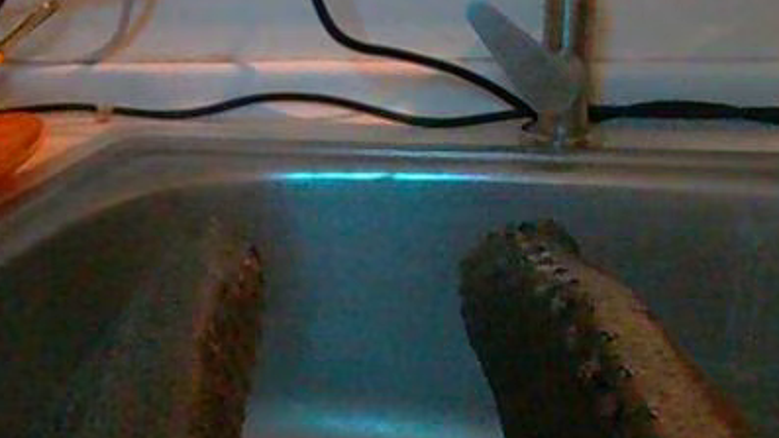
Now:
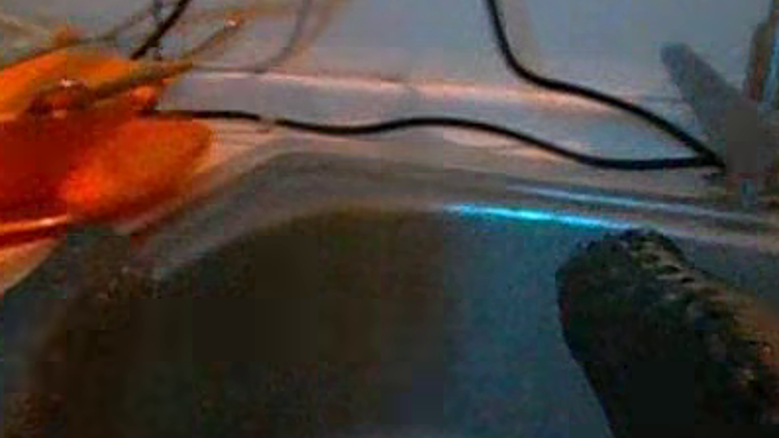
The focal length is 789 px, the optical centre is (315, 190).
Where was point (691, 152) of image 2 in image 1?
[506, 105]
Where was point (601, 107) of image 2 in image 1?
[422, 69]
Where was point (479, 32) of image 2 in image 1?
[304, 6]
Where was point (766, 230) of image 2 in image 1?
[572, 167]
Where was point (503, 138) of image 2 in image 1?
[334, 107]
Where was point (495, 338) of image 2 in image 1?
[343, 297]
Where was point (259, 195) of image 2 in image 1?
[97, 182]
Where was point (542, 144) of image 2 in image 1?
[371, 110]
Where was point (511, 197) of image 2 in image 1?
[348, 161]
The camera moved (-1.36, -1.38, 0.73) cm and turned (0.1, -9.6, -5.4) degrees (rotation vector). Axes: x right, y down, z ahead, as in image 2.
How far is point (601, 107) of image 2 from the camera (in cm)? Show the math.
Same point in image 1: (422, 69)
Lens distortion: small
With the camera's turn undone = (422, 69) rotated by (-0.1, 9.6, 5.4) degrees = (572, 83)
Disparity in x = 572 - 601 = -29 px
Pixels from centre = 572 - 315 = 257 px
Depth = (focal length · move right - pixels from centre · move ahead) / disparity = (789 · (-1.36) - 257 · 0.73) / (-29) = (-1073.04 - 187.61) / (-29) = -1260.65 / (-29) = 43.5 cm
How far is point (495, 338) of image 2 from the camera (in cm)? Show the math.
Same point in image 1: (343, 297)
Lens distortion: small
With the camera's turn undone = (343, 297) rotated by (-0.1, 9.6, 5.4) degrees = (467, 309)
Disparity in y = 309 - 338 = -29 px
Pixels from centre = 309 - 190 = 119 px
Depth = (focal length · move down - pixels from centre · move ahead) / disparity = (789 · (-1.38) - 119 · 0.73) / (-29) = (-1088.82 - 86.87) / (-29) = -1175.69 / (-29) = 40.5 cm
